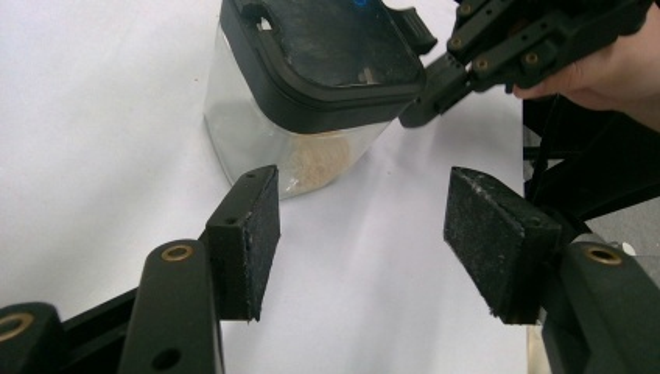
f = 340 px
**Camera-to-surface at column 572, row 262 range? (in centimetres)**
6.4

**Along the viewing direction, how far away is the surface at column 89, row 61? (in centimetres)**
18.0

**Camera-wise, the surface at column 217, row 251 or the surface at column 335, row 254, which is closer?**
surface at column 217, row 251

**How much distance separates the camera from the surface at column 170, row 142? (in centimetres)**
17.7

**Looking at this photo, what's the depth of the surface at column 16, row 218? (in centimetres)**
13.6

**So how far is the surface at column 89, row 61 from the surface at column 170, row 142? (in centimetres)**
6.3

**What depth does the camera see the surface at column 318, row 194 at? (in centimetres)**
20.2

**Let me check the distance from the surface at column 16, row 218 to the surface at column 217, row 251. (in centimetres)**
12.0

